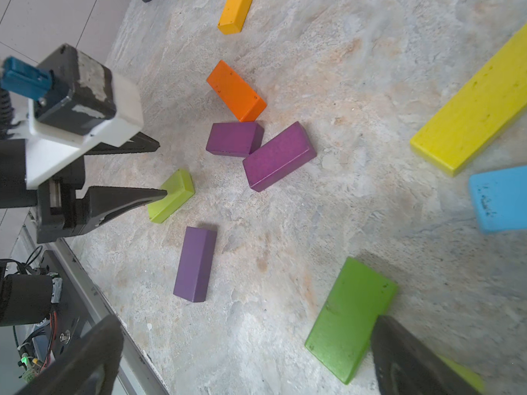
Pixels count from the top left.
Query: How far should the hand move laterally to line up with the green block at pixel [347, 318]?
A: left 2.4 in B: right 2.4 in
Result: B
Query: How much further along its pointing direction must the tool tip go to reach the level of the green block at pixel [347, 318]?
A: 0.4 in B: 0.8 in C: 1.6 in
Result: C
